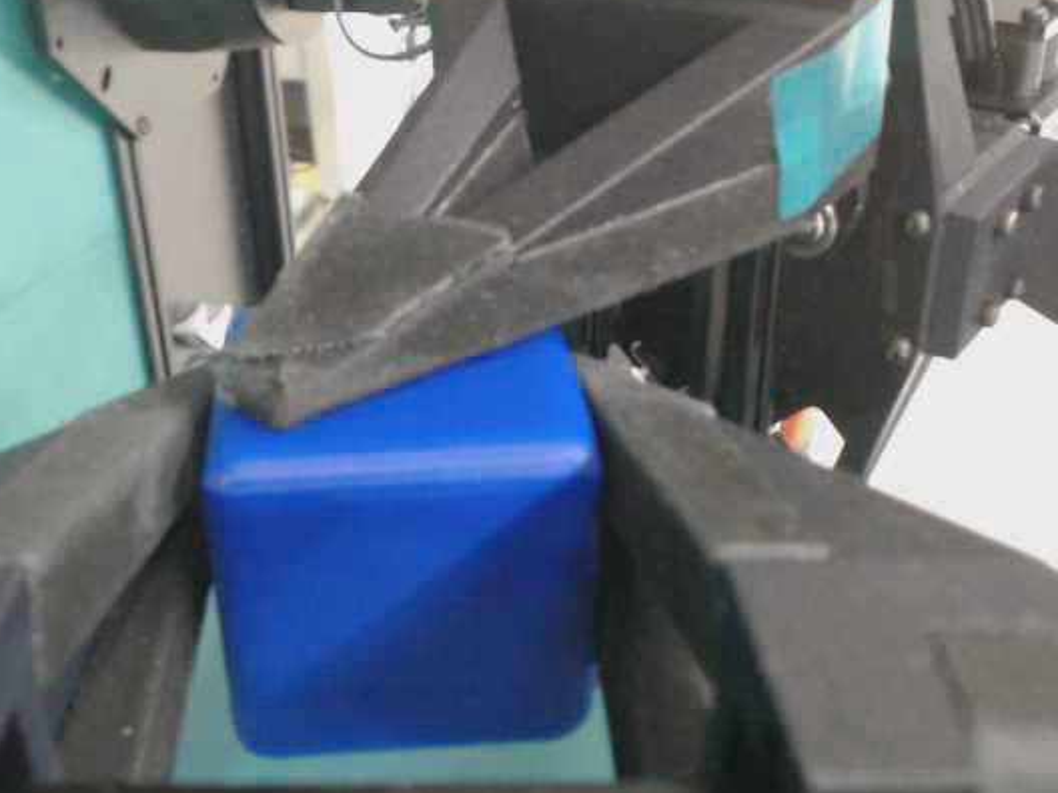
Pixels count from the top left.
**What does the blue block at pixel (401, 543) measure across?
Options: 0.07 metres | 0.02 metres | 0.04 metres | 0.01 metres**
0.04 metres

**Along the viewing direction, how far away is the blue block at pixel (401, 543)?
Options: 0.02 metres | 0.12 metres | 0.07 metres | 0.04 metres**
0.12 metres

